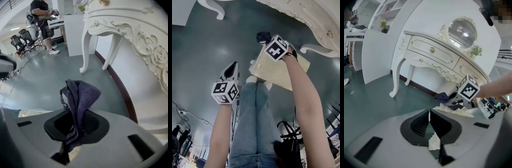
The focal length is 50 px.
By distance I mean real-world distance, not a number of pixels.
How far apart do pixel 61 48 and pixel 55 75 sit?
1.077m

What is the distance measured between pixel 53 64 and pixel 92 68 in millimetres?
745

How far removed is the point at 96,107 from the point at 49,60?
1235 mm

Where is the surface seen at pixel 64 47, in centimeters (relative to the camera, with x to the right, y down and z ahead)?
(-55.9, -113.2, 120.3)

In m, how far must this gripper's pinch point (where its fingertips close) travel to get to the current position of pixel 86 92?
0.043

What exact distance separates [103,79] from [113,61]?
30.1cm

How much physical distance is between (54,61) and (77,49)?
529 mm

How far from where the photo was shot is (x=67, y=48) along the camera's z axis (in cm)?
113.5

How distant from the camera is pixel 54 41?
4.318ft

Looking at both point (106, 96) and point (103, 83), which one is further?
point (103, 83)

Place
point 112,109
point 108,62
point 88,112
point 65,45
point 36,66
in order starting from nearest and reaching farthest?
point 88,112 → point 112,109 → point 108,62 → point 36,66 → point 65,45

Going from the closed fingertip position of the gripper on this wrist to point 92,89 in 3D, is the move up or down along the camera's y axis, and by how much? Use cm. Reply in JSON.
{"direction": "up", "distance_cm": 3.9}

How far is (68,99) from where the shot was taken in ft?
0.298

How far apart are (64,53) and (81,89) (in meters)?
1.264

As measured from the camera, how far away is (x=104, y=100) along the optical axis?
1.843 ft

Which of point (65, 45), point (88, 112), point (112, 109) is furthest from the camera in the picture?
point (65, 45)

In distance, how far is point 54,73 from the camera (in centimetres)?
69.8

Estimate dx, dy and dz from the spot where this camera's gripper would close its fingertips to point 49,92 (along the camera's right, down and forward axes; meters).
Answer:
(-0.433, 0.062, 0.445)

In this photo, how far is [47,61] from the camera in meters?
0.845

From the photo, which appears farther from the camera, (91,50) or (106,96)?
(91,50)

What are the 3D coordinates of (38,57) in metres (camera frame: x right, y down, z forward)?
(-1.305, -0.786, 0.961)

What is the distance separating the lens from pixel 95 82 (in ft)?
2.213

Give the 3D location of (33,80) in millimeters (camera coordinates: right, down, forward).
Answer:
(-901, -60, 604)

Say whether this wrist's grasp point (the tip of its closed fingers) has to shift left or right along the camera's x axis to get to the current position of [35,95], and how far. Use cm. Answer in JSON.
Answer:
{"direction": "left", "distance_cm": 67.1}

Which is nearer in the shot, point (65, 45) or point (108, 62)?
point (108, 62)

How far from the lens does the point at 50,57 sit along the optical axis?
937 mm

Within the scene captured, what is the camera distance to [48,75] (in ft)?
2.235
